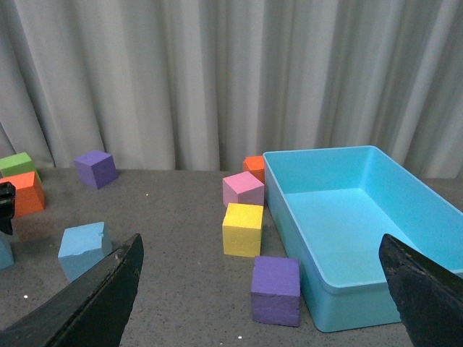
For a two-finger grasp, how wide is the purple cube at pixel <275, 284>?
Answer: Somewhere near 57 millimeters.
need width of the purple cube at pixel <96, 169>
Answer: It measures about 80 millimeters.
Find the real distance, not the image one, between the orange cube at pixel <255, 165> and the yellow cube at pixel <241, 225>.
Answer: Looks like 197 millimeters.
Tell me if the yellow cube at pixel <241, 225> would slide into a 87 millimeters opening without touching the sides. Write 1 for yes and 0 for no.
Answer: 1
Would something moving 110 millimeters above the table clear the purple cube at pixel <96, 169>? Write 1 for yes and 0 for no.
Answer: 1
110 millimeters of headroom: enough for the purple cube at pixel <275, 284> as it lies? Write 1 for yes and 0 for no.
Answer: 1
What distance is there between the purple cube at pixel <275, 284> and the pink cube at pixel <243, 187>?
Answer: Just about 211 millimeters.
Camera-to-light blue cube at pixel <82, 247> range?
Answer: 396 millimeters.
